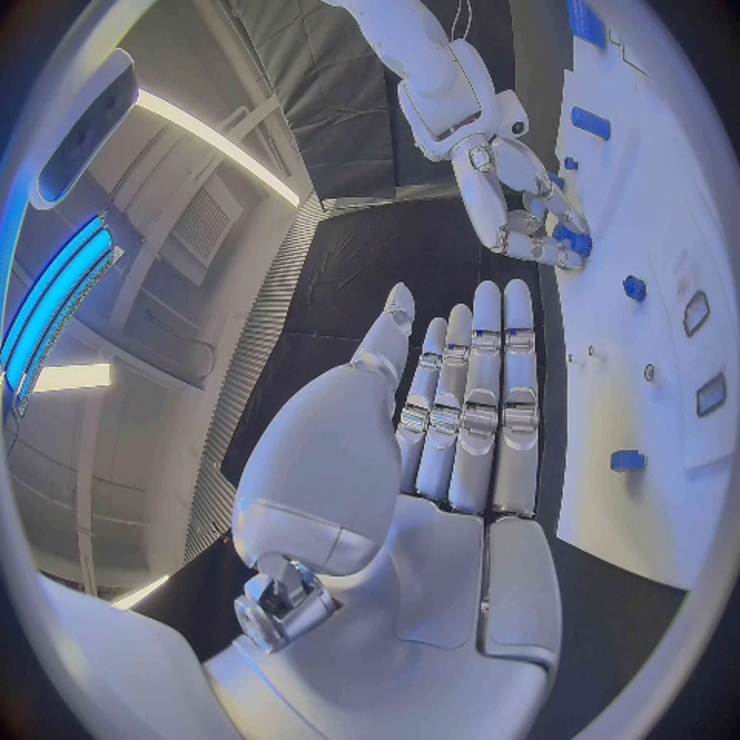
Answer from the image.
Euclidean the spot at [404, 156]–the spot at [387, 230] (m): 0.38
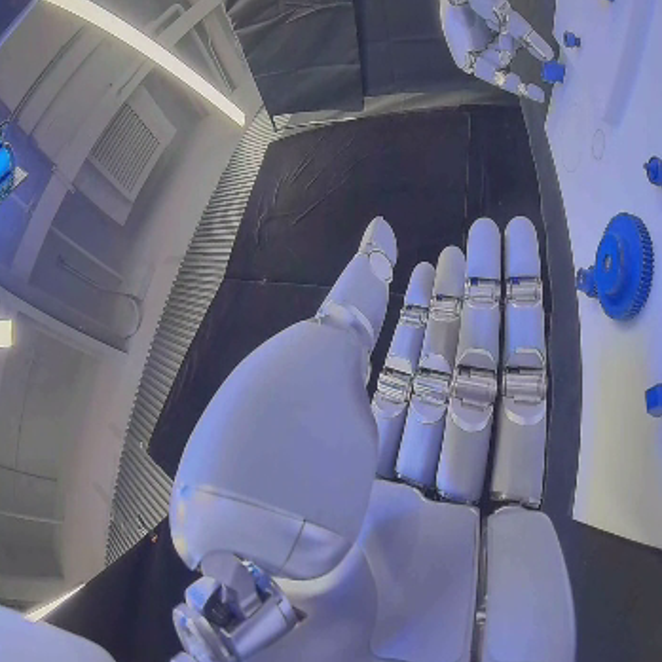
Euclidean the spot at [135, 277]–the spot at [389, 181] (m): 1.79
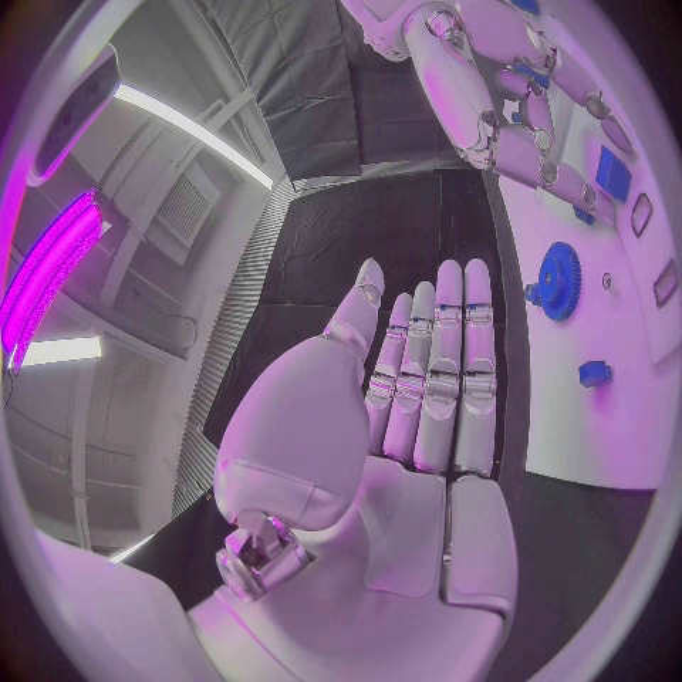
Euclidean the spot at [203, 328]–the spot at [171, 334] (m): 0.50
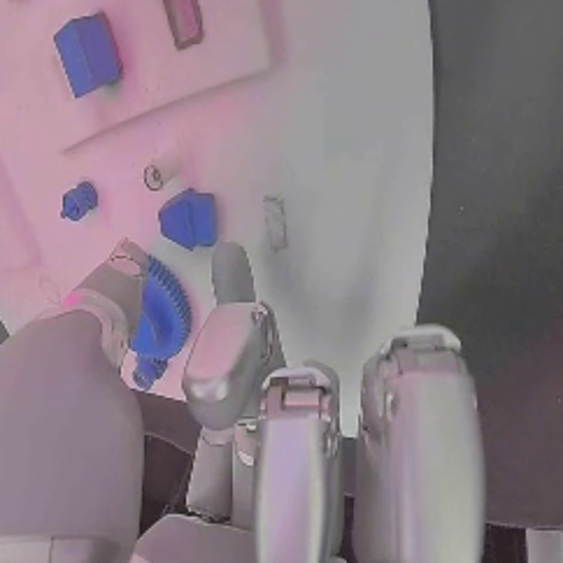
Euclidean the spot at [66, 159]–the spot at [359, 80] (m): 0.14
